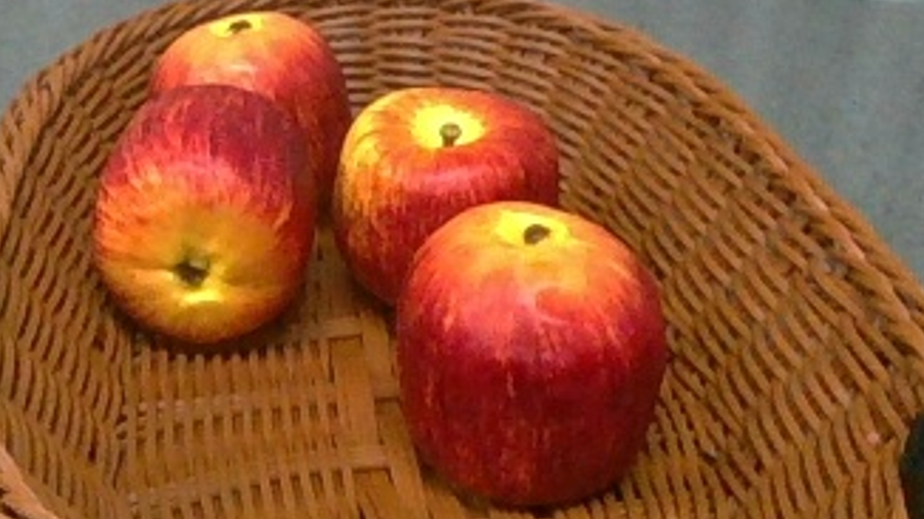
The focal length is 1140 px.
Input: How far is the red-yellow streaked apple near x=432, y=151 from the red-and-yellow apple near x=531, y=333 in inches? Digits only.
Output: 3.4
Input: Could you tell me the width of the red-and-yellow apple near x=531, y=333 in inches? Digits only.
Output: 2.5
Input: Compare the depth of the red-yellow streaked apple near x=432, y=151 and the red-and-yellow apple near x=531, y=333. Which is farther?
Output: red-yellow streaked apple
